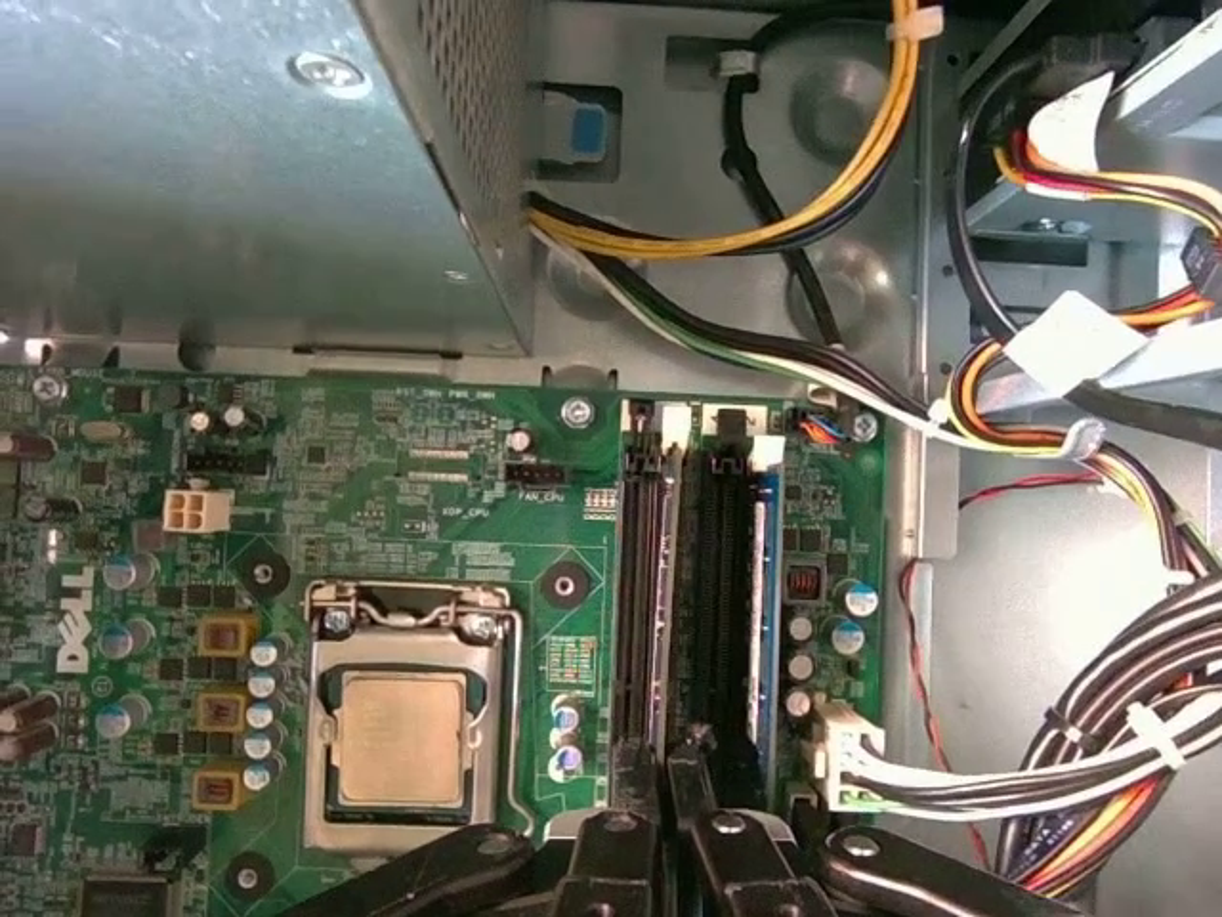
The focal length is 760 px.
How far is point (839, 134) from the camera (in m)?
0.209
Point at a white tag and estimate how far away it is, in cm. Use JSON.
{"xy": [1075, 342], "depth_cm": 12.3}
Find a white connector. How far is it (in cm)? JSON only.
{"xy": [842, 730], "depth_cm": 17.0}
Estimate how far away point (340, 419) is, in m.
0.192
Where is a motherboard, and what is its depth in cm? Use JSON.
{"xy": [329, 621], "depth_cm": 18.7}
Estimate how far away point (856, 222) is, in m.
0.208
